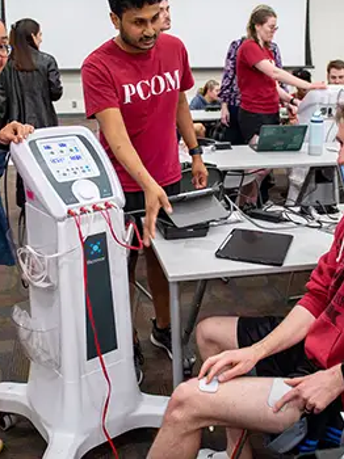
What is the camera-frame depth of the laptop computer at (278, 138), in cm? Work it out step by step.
Edge pixels: (254, 138), (305, 138)
Actual span across the line of sight ≈ 31.7 cm
Span in the image = 305 - 254 = 51 px
Focal length ≈ 560 px
Depth = focal length · actual span / span in the image = 560 · 31.7 / 51 = 348.1 cm
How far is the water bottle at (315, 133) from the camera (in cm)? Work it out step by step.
Edge pixels: (317, 110), (316, 155)
Actual span across the line of sight ≈ 27.7 cm
Span in the image = √((317 - 316)² + (155 - 110)²) = 45 px
Depth = focal length · actual span / span in the image = 560 · 27.7 / 45 = 344.7 cm
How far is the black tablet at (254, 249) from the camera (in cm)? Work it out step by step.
Edge pixels: (222, 242), (288, 251)
Actual span across the line of sight ≈ 23.2 cm
Span in the image = √((288 - 222)² + (251 - 242)²) = 67 px
Depth = focal length · actual span / span in the image = 560 · 23.2 / 67 = 193.9 cm
